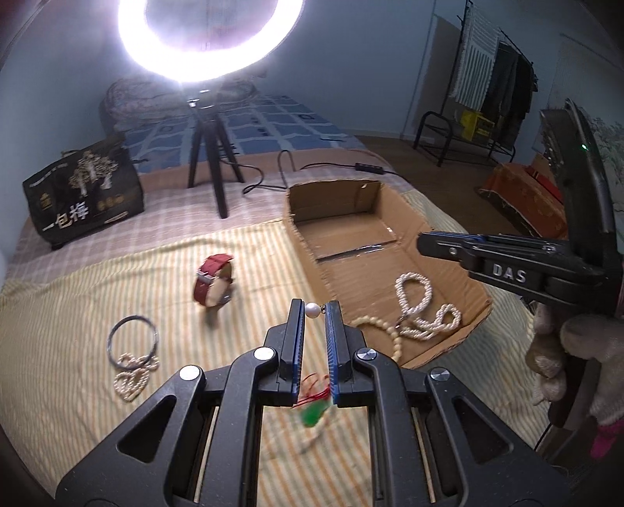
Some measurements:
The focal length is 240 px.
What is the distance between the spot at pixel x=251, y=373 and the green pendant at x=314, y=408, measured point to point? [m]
My estimate is 0.156 m.
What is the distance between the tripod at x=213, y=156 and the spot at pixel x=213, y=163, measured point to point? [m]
My estimate is 0.011 m.
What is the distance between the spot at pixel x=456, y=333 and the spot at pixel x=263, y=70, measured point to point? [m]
My estimate is 1.149 m.
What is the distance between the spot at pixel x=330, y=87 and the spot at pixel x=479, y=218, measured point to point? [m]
My estimate is 1.330 m.
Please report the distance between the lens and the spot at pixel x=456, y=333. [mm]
It's roughly 226 mm from the lens.
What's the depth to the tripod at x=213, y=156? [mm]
329 mm from the camera.
